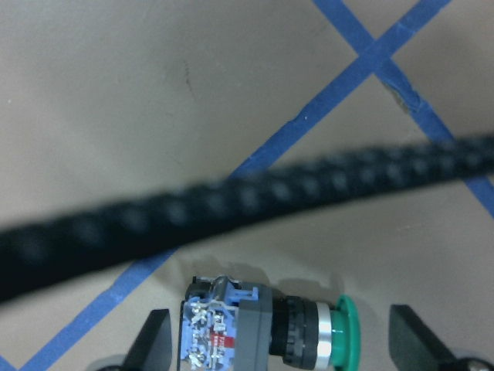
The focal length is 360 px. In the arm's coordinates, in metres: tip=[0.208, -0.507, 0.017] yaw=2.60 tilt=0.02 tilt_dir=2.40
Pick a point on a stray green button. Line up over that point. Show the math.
Stray green button: pixel (262, 340)
Spot straight below the gripper: (276, 313)
Error right in the picture ≈ -0.007 m
Error up in the picture ≈ -0.008 m
Picture right, in the arm's axes = (cos(yaw), sin(yaw)) = (cos(2.60), sin(2.60)) = (-0.857, 0.516)
Picture up, in the arm's axes = (-sin(yaw), cos(yaw)) = (-0.516, -0.857)
Move = error right × picture right + error up × picture up = -0.007 × (-0.857, 0.516) + (-0.008) × (-0.516, -0.857) = (0.010, 0.003) m
Target = tip + move = (0.208, -0.507) + (0.010, 0.003) = (0.218, -0.504) m
Length of the move = √(0.010² + 0.003²) = 0.010 m
Lined up before the move (within 0.02 m)? 0.010 < 0.02, so yes
